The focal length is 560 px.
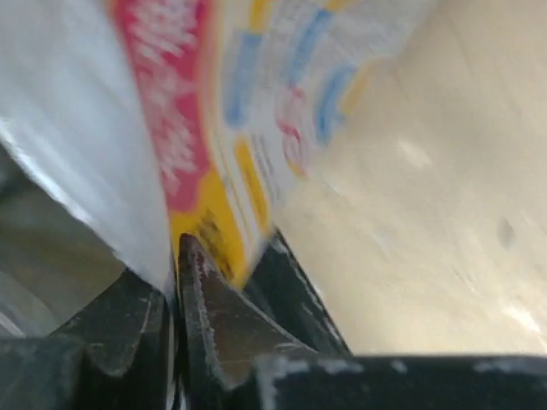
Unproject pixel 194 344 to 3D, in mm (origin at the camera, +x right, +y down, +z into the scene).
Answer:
(-11, 20, 79)

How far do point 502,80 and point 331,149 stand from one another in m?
0.119

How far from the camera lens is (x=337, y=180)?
414mm

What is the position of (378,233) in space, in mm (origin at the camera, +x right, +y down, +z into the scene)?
(70, 19, 404)

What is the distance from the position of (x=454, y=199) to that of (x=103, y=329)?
12.62 inches

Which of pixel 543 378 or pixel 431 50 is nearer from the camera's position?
pixel 543 378

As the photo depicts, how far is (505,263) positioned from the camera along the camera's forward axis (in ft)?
1.184

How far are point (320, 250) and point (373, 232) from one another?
0.046 meters

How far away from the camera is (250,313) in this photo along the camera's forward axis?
0.094 meters

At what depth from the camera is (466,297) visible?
0.378 m

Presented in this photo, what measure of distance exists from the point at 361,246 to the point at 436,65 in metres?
0.132

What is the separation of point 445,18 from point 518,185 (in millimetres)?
109

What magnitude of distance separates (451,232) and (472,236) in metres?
0.012

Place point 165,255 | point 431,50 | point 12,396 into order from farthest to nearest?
point 431,50
point 165,255
point 12,396

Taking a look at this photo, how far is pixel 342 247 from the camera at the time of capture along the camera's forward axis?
422 mm

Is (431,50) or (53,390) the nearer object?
(53,390)

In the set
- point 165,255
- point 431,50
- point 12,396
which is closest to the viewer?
point 12,396

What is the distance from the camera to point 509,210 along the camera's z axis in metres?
0.355

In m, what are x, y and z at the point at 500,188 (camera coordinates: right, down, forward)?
(0.132, -0.010, 0.356)

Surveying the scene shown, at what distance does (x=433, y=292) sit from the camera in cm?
38.9

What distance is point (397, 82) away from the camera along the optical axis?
14.88 inches

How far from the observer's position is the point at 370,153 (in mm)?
397

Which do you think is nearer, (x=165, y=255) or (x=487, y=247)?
(x=165, y=255)
